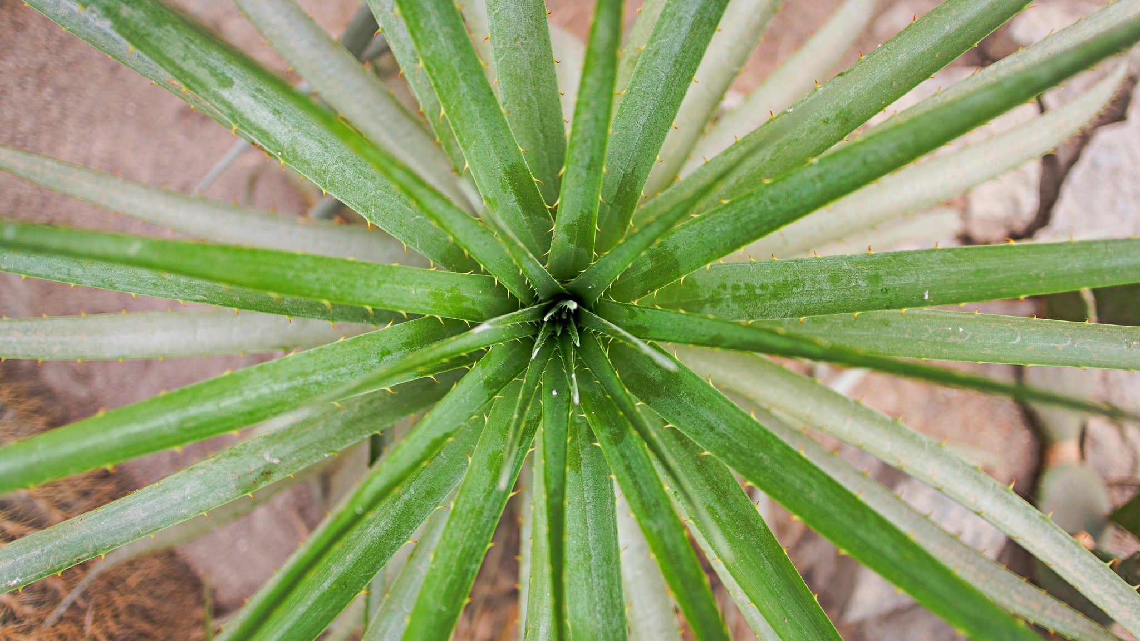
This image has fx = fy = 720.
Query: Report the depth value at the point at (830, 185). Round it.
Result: Estimated at 47 centimetres.
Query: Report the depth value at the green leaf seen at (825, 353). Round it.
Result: Estimated at 42 centimetres.
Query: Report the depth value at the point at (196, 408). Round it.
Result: Estimated at 48 centimetres.
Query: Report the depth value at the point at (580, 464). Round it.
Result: Estimated at 60 centimetres.
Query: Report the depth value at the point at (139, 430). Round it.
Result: Estimated at 47 centimetres.
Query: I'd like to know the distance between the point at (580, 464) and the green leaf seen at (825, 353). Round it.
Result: Approximately 25 centimetres.
